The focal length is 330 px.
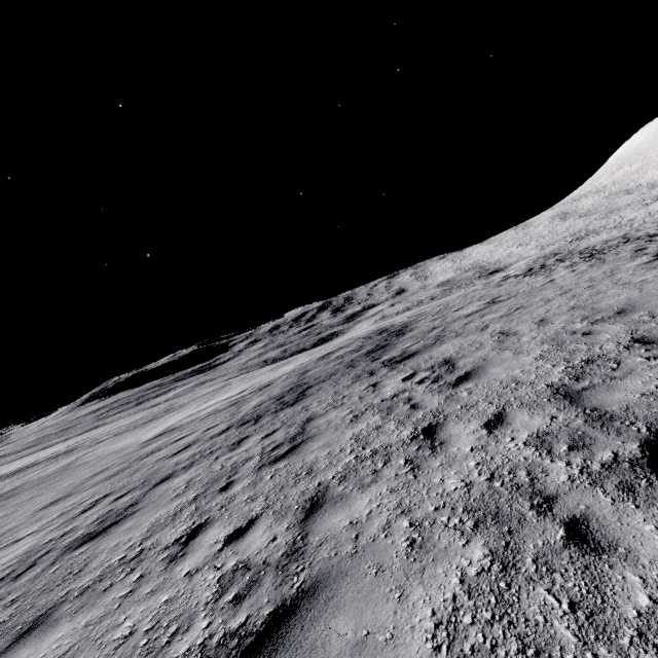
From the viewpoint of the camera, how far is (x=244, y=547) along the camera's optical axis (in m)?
4.36

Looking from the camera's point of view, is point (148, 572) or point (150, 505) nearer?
point (148, 572)

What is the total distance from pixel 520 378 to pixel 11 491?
21.3 meters

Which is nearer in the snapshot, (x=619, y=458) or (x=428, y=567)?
(x=428, y=567)

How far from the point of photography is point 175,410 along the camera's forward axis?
22.3m

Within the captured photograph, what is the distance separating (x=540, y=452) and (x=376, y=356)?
1000 centimetres

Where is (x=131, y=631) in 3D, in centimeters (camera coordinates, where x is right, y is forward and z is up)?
(-219, 364, -335)

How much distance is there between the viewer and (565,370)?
5.80 metres

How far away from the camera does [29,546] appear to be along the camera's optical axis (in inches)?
299

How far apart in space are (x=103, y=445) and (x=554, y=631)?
2229 cm

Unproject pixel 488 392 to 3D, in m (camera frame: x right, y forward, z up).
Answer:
(2.98, 6.14, -1.18)

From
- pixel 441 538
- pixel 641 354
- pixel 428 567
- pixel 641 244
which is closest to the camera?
pixel 428 567

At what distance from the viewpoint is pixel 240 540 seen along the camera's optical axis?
455 centimetres

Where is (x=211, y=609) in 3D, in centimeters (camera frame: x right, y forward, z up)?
(-126, 352, -299)

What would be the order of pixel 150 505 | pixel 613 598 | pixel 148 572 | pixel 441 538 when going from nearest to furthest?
pixel 613 598 → pixel 441 538 → pixel 148 572 → pixel 150 505

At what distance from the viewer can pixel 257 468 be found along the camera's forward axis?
6.86 meters

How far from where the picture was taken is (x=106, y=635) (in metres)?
3.73

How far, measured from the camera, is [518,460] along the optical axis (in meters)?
3.96

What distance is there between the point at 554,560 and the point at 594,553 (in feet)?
0.97

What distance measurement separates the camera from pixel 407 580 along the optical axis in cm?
295

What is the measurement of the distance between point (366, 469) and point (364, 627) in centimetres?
246

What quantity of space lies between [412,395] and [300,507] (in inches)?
148

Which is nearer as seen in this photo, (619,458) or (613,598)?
(613,598)
